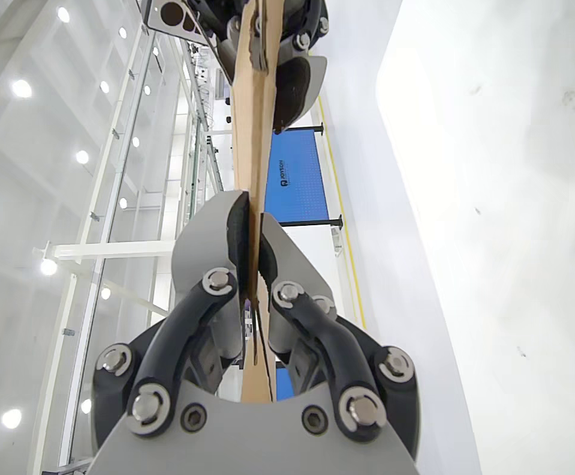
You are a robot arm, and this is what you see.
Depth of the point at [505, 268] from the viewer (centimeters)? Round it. Estimated at 37 cm.
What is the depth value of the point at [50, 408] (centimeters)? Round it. Somewhere near 309 cm.
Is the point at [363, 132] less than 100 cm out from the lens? no
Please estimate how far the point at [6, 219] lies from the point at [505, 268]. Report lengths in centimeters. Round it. Roughly 572 cm in a straight line.
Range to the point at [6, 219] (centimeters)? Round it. Approximately 379 cm.
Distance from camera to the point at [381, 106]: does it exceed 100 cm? no
